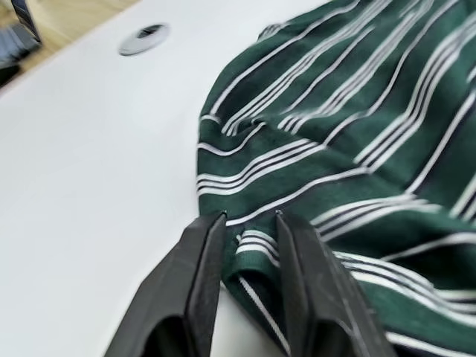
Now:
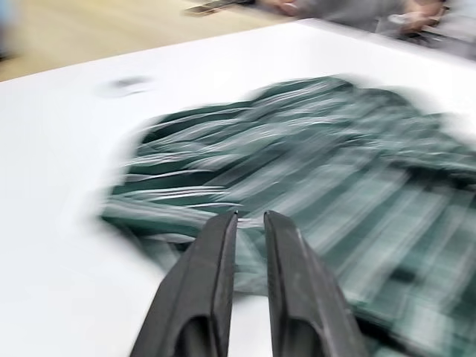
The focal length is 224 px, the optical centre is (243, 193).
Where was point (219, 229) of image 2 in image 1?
on the gripper
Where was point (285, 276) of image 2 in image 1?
on the gripper
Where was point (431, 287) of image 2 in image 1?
out of view
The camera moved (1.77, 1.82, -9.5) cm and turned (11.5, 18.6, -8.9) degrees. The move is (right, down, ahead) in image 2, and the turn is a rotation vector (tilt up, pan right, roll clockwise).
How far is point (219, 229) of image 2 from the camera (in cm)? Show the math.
In image 1: it moves with the camera, so can't triangulate
Depth ≈ 7.7 cm
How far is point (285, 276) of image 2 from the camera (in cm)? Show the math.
In image 1: it moves with the camera, so can't triangulate
Depth ≈ 6.0 cm
